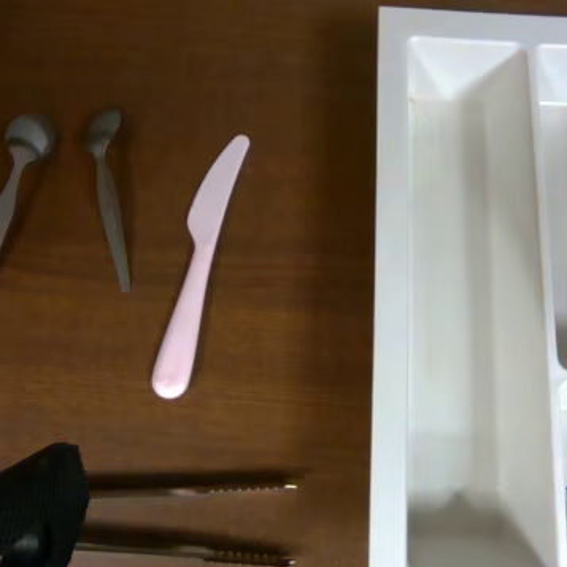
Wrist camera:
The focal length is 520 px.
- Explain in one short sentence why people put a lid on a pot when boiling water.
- A lid keeps the heat in, so the water boils faster.
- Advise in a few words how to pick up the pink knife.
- Grip it by the handle.
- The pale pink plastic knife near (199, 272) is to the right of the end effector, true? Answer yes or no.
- no
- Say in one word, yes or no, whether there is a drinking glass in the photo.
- No
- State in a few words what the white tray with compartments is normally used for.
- Organizing cutlery in a drawer.
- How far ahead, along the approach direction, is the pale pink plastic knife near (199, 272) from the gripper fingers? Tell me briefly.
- Close to 21.8 centimetres.
